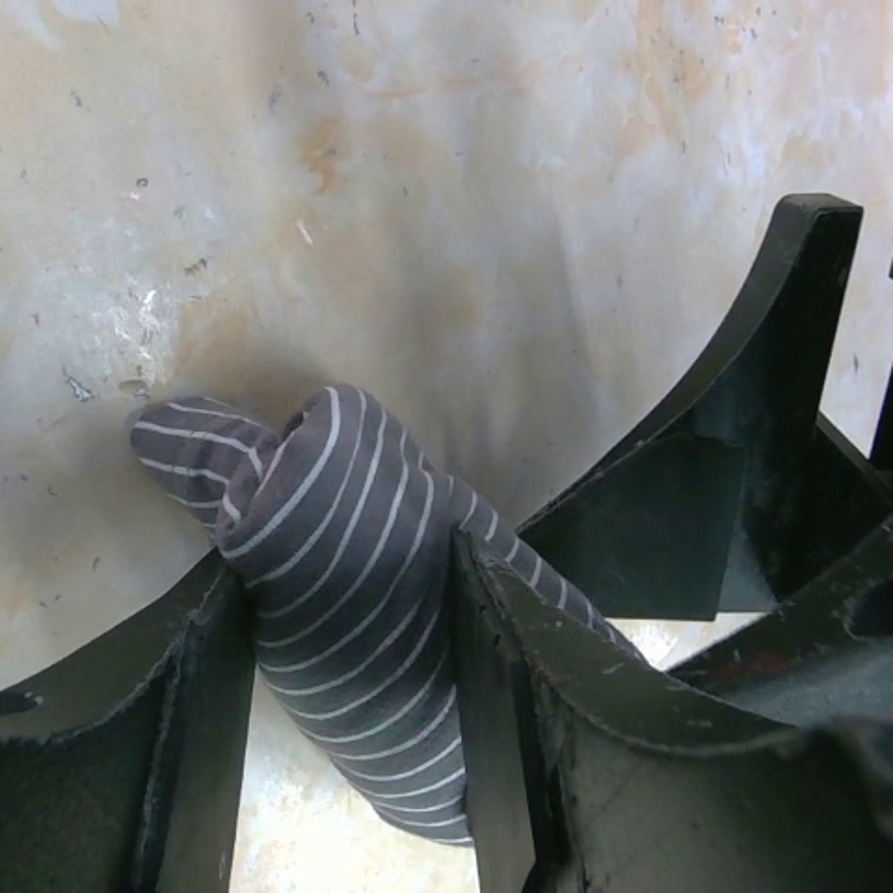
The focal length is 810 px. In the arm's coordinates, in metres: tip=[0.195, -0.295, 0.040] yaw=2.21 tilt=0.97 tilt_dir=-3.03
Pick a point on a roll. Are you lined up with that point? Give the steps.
Roll: pixel (341, 503)
Going straight down, the gripper lands at: (351, 551)
Gap right in the picture ≈ -0.012 m
Gap up in the picture ≈ 0.012 m
Picture right, in the arm's axes = (cos(yaw), sin(yaw)) = (cos(2.21), sin(2.21)) = (-0.597, 0.803)
Picture up, in the arm's axes = (-sin(yaw), cos(yaw)) = (-0.803, -0.597)
Move = gap right × picture right + gap up × picture up = -0.012 × (-0.597, 0.803) + 0.012 × (-0.803, -0.597) = (-0.002, -0.017) m
New position = tip + move = (0.195, -0.295) + (-0.002, -0.017) = (0.193, -0.312) m
Length of the move = √((-0.002)² + (-0.017)²) = 0.017 m
Lined up (within 0.02 m)? 0.017 < 0.02, so yes
